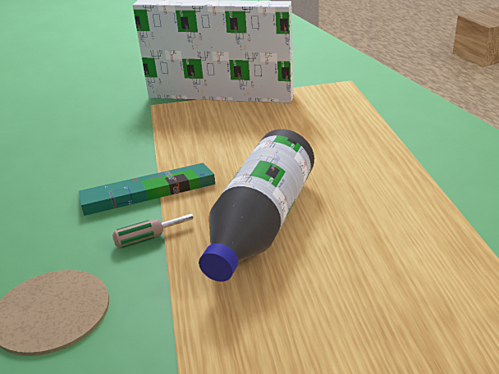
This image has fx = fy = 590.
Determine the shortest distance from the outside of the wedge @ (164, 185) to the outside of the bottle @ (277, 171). 4.3 cm
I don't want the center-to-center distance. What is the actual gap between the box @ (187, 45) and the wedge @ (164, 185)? 16.5 cm
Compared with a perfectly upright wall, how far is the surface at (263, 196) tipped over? 57°
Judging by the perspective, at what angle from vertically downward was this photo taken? 57°
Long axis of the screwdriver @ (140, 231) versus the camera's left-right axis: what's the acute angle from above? 24°
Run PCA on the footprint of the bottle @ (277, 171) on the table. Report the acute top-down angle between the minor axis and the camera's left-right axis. 23°
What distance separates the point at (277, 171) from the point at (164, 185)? 13.8 cm
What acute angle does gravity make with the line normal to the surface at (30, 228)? 0°
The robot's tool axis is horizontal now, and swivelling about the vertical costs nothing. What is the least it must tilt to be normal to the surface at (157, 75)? 0°
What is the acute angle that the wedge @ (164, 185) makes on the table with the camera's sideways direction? 19°
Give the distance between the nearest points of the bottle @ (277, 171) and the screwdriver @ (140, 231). 3.5 cm
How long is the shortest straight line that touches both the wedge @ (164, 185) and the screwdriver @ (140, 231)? 5.4 cm
